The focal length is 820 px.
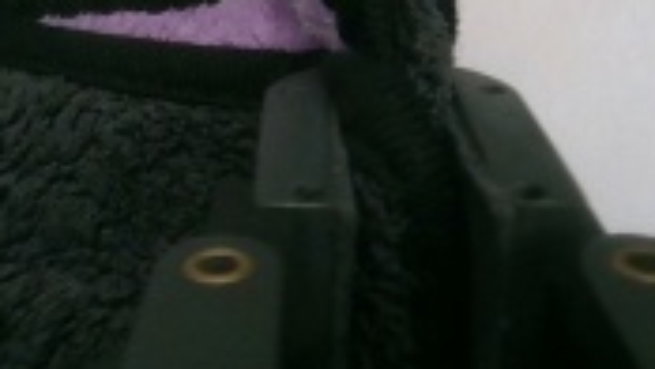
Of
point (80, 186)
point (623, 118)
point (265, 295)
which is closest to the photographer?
point (265, 295)

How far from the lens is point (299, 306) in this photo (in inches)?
2.97

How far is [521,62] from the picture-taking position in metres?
0.18

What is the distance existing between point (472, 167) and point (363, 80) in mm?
21

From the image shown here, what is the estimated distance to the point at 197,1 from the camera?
0.432 ft

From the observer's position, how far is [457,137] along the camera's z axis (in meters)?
0.09

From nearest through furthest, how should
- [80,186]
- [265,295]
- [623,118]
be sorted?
[265,295], [80,186], [623,118]

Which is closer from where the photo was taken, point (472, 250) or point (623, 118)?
point (472, 250)

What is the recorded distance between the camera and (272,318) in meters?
0.06

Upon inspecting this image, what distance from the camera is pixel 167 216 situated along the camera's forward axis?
10.8 cm

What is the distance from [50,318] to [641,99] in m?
0.14

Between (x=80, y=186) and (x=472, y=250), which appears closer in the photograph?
(x=472, y=250)

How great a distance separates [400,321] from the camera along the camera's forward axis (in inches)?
3.43

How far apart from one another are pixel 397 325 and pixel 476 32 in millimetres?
109

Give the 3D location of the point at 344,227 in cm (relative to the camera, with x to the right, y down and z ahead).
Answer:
(0.1, 0.4, 7.5)

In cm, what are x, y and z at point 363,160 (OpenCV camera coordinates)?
(0.4, -0.3, 9.1)

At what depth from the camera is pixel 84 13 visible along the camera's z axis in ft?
0.42

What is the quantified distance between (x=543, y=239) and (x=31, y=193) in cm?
6.5

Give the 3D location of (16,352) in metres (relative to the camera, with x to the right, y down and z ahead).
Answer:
(-0.036, 0.019, 0.096)

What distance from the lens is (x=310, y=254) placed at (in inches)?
2.95

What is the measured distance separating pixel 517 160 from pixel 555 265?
0.01 m
